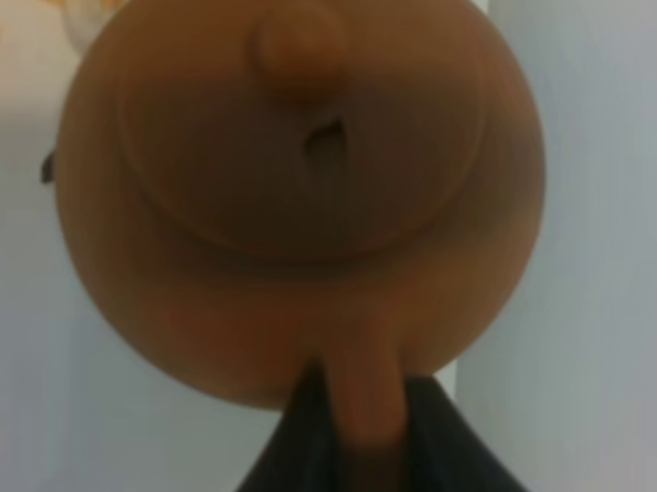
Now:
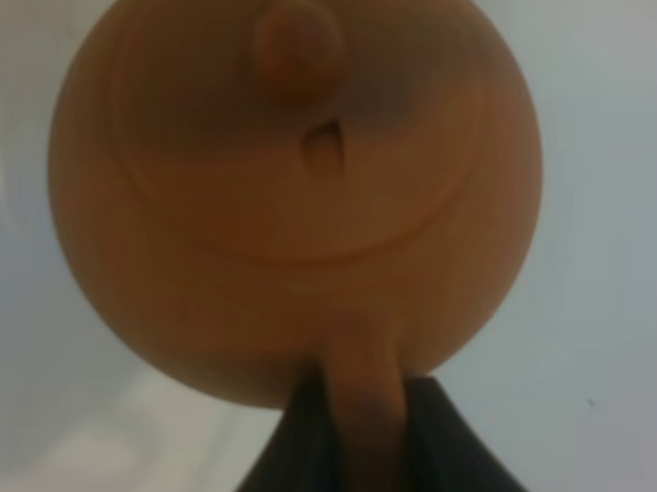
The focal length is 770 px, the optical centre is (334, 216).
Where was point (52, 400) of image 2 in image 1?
[207, 456]
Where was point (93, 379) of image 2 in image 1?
[241, 430]
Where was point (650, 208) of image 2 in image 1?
out of view
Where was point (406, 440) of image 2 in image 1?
on the gripper
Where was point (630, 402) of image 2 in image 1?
out of view
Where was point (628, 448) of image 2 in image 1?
out of view
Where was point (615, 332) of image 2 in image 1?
out of view
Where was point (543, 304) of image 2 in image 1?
out of view
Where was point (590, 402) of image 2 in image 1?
out of view
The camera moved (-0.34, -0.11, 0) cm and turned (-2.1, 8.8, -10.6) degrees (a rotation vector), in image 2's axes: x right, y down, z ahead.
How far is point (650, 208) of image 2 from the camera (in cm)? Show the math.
In image 1: out of view, so can't triangulate
Estimated depth ≈ 32.9 cm
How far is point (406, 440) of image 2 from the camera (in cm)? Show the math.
In image 1: it moves with the camera, so can't triangulate
Estimated depth ≈ 10.1 cm
